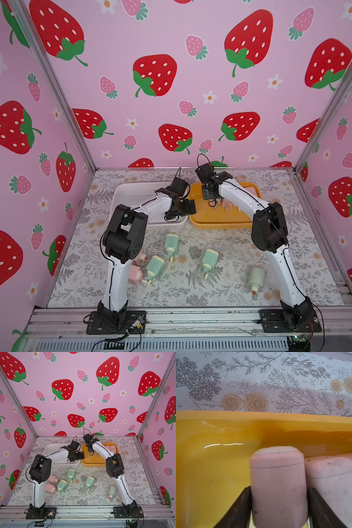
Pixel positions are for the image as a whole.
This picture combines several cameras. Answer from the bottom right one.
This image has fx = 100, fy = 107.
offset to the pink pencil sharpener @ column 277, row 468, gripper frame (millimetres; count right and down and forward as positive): [-1, -32, -1]
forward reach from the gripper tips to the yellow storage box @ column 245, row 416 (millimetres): 33
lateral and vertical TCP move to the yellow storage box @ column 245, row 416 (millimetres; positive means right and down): [-33, -63]
